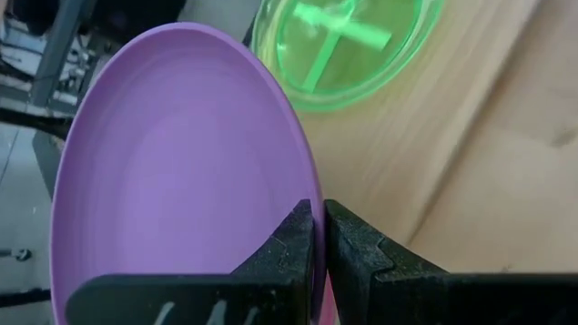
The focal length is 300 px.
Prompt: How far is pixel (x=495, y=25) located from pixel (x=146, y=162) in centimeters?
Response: 22.0 cm

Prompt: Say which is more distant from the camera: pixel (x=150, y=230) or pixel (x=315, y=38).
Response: Pixel (x=315, y=38)

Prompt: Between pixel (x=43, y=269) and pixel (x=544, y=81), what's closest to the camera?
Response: Pixel (x=544, y=81)

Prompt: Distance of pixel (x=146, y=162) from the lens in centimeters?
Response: 17.9 cm

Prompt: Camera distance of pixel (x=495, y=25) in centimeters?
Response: 16.6 cm

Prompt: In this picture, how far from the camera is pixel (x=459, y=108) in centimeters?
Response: 16.9 cm

